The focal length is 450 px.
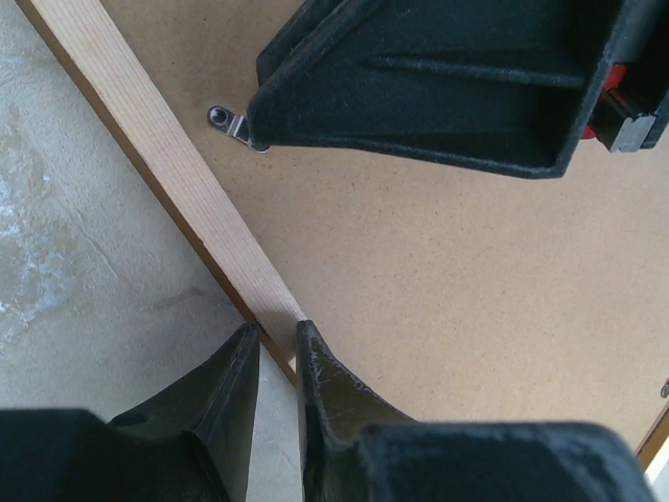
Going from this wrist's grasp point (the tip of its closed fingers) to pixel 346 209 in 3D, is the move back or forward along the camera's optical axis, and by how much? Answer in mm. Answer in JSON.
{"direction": "forward", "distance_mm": 22}

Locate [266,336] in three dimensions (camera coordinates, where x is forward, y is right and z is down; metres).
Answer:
(0.156, -0.024, 0.030)

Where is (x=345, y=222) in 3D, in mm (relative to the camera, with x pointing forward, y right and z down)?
(170, 4, -11)

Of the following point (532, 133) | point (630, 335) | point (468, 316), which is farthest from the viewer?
point (630, 335)

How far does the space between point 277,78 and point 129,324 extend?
89 mm

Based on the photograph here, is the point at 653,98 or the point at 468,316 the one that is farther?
the point at 468,316

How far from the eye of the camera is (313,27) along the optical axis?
130mm

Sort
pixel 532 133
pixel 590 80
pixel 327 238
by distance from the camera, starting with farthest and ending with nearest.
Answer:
1. pixel 327 238
2. pixel 532 133
3. pixel 590 80

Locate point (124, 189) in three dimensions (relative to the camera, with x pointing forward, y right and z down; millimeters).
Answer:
(137, -66, -19)

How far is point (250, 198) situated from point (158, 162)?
0.109ft

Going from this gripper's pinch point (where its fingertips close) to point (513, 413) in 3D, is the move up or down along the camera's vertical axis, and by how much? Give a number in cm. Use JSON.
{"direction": "down", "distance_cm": 5.7}

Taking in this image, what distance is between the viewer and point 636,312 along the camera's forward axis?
0.934 ft

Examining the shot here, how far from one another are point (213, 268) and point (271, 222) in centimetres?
2.5

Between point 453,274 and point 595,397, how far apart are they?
145 mm

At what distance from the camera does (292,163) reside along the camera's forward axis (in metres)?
0.156

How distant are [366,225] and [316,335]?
0.060 meters

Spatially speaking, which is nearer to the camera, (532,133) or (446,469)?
(446,469)

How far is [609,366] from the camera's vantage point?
277mm

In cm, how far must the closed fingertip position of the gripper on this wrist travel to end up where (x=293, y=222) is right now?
3.8

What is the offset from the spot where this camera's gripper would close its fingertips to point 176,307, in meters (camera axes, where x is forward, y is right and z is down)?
(0.001, -0.035, -0.007)

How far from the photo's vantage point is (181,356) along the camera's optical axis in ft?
0.491

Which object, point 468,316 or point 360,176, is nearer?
point 360,176

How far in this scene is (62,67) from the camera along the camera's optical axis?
0.125 metres

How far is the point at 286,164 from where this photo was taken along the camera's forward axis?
0.155 m

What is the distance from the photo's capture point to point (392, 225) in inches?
7.17

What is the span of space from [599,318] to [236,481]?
0.245m

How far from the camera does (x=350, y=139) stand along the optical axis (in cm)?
12.1
